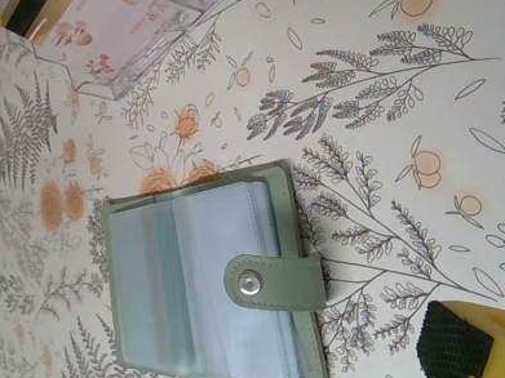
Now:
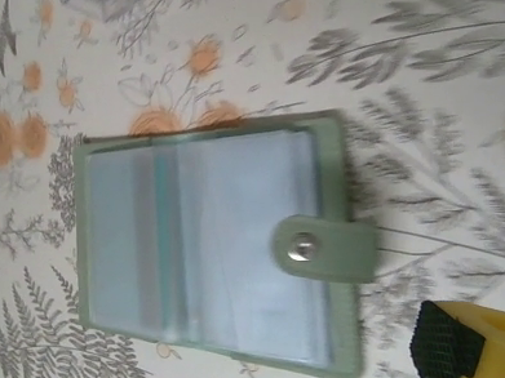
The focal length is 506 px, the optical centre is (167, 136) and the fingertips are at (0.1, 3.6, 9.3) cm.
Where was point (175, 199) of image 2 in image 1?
[173, 247]
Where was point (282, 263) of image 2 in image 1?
[236, 298]
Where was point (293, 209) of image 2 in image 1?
[258, 249]
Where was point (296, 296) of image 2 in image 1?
[268, 327]
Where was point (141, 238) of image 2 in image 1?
[153, 283]
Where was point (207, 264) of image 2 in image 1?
[201, 303]
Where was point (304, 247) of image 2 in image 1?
[249, 282]
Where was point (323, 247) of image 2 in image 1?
[265, 281]
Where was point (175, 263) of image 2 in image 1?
[179, 304]
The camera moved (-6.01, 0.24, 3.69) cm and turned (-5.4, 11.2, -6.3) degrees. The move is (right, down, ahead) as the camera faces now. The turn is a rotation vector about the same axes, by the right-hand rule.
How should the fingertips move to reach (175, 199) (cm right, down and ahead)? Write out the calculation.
Match in image 1: (173, 247)
Lens distortion: small
With the camera's turn undone = (173, 247) rotated by (5.4, -11.2, 6.3) degrees = (64, 194)
Disparity in x = 64 - 175 = -111 px
Pixels from centre = 64 - 167 = -103 px
Depth = (focal length * move right - pixels from centre * move ahead) / disparity = (506 * (-6.01) - (-103) * 3.69) / (-111) = (-3041.06 - (-380.07)) / (-111) = -2660.99 / (-111) = 24.0 cm
Right of the camera = (x - centre x) * depth / focal length = (175 - 167) * 24.0 / 506 = 0.4 cm
Down from the camera = (y - centre y) * depth / focal length = (199 - 136) * 24.0 / 506 = 3.0 cm
Offset = (right, down, depth) - fingertips = (0.4, 3.0, 24.0) - (0.1, 3.6, 9.3) = (0.3, -0.6, 14.7) cm
Between the fingers? no
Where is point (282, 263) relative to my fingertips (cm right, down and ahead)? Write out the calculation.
Match in image 1: (236, 298)
Lens distortion: small
With the camera's turn undone = (236, 298) rotated by (5.4, -11.2, 6.3) degrees = (121, 247)
Disparity in x = 121 - 282 = -161 px
Pixels from centre = 121 - 167 = -46 px
Depth = (focal length * move right - pixels from centre * move ahead) / disparity = (506 * (-6.01) - (-46) * 3.69) / (-161) = (-3041.06 - (-169.74)) / (-161) = -2871.32 / (-161) = 17.8 cm
Right of the camera = (x - centre x) * depth / focal length = (282 - 167) * 17.8 / 506 = 4.0 cm
Down from the camera = (y - centre y) * depth / focal length = (263 - 136) * 17.8 / 506 = 4.5 cm
Offset = (right, down, depth) - fingertips = (4.0, 4.5, 17.8) - (0.1, 3.6, 9.3) = (3.9, 0.9, 8.5) cm
Between the fingers? no
